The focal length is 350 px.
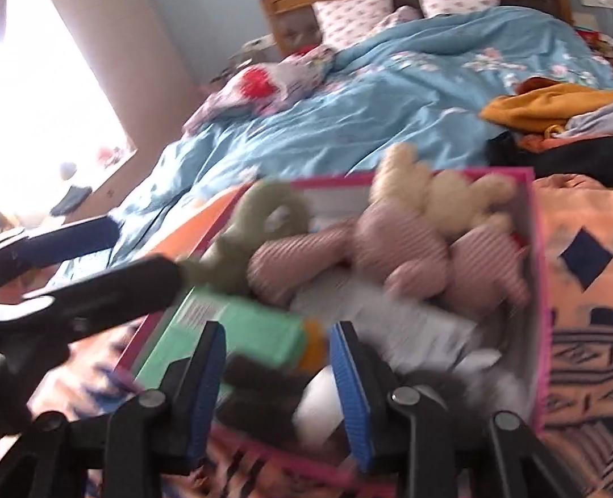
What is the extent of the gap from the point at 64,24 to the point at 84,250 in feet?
8.300

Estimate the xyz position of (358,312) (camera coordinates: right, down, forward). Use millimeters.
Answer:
(36, 43, 235)

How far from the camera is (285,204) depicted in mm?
270

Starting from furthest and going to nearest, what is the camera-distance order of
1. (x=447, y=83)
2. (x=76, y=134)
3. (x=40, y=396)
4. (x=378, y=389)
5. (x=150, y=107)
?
(x=150, y=107) → (x=76, y=134) → (x=447, y=83) → (x=40, y=396) → (x=378, y=389)

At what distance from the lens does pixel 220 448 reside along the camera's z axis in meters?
0.269

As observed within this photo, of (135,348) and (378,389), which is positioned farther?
(135,348)

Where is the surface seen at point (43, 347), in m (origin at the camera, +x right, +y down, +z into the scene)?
(-0.068, 0.027, 0.070)

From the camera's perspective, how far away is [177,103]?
2.473 meters

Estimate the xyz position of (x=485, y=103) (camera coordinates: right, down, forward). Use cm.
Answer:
(47.1, -37.0, 76.4)

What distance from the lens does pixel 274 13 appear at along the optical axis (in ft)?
5.972

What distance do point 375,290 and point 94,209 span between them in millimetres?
2319

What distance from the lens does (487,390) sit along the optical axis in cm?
13.4

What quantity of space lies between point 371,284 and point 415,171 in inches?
3.87

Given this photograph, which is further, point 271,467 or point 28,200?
point 28,200

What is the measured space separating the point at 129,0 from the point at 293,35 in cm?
138.8

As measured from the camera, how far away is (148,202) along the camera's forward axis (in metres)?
1.011

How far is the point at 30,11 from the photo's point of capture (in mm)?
1390

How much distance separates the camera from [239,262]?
276 mm

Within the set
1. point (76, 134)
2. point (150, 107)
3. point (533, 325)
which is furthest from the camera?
point (150, 107)

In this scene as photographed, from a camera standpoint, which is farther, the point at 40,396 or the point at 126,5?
the point at 126,5

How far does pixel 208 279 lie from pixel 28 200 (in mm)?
2430

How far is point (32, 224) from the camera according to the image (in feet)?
6.111

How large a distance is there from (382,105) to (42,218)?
7.572 feet
